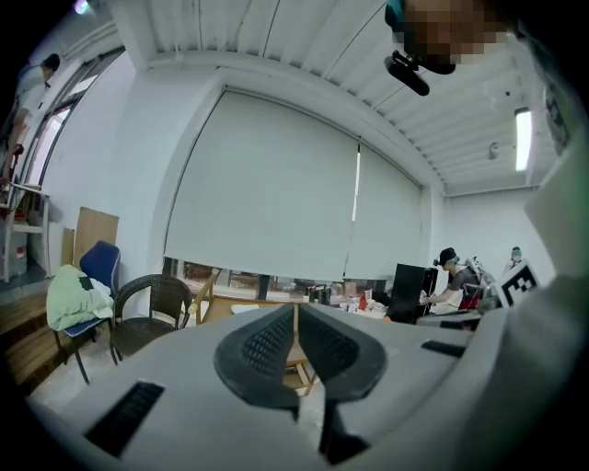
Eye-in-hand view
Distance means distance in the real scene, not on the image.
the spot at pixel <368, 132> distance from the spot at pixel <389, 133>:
0.34 m.
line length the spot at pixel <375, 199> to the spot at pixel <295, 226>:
1.22 m.
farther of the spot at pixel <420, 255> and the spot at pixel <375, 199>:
The spot at pixel <420, 255>.
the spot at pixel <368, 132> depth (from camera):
1.50 m.
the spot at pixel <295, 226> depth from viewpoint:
1.29 m.
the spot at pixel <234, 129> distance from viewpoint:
1.10 m.
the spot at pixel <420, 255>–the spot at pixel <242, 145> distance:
3.31 m.
